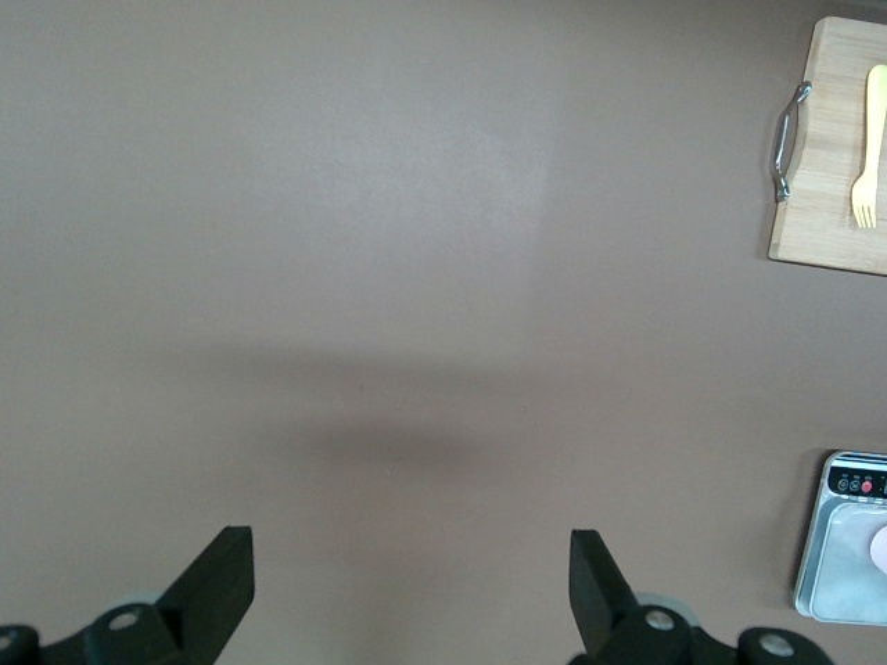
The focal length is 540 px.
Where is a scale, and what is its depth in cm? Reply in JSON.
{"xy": [841, 575], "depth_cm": 60.0}
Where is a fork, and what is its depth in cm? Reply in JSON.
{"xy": [864, 194], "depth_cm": 55.3}
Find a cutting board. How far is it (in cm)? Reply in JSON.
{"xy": [818, 232], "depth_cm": 56.2}
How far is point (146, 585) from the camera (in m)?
0.570
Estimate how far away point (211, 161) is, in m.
0.508
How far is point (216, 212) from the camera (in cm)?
51.6
